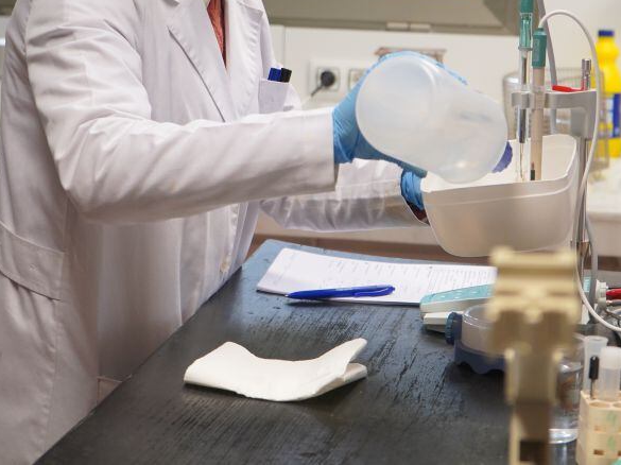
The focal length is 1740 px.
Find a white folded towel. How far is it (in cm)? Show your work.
Location: (277, 373)
Endpoints: (184, 375), (364, 369)
Apparent span = sqrt((364 - 184)^2 + (375 - 369)^2) = 180 px
Actual span: about 14.3 cm
Distance from the camera = focal length * actual span / apparent span = 1740 * 14.3 / 180 = 138.2 cm
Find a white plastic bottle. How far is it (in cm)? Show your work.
Location: (430, 119)
Endpoints: (362, 81), (500, 158)
Apparent span = sqrt((500 - 362)^2 + (158 - 81)^2) = 158 px
Actual span: about 12.0 cm
Distance from the camera = focal length * actual span / apparent span = 1740 * 12.0 / 158 = 132.2 cm
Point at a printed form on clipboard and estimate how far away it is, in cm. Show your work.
Location: (366, 274)
Endpoints: (264, 274), (494, 278)
Apparent span = sqrt((494 - 264)^2 + (278 - 274)^2) = 230 px
Actual span: about 22.4 cm
Distance from the camera = focal length * actual span / apparent span = 1740 * 22.4 / 230 = 169.5 cm
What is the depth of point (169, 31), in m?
1.590
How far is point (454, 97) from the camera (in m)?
1.311
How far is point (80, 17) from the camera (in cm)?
145.8
